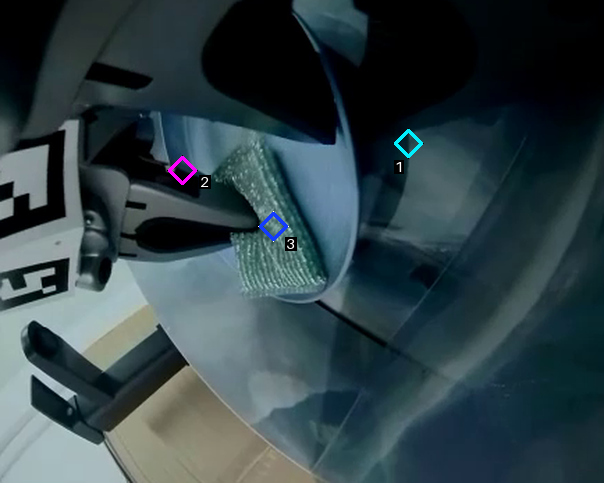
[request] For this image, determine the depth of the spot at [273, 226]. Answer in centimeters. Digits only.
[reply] 16.8
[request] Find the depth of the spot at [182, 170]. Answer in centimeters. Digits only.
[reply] 14.2
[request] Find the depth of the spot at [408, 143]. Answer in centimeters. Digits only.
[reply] 9.1
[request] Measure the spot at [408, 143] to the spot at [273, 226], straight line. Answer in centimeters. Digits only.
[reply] 11.3
